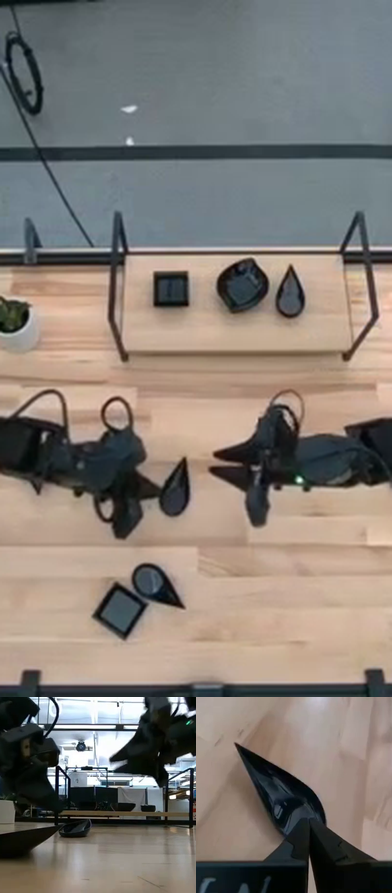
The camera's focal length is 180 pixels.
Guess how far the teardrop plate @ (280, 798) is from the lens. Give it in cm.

14.4cm.

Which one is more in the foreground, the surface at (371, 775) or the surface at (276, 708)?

The surface at (276, 708).

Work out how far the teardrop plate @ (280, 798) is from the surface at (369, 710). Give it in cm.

25.8cm.

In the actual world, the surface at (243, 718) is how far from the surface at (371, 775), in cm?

16.8cm.

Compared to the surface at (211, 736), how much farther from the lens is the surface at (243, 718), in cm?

2.3cm.

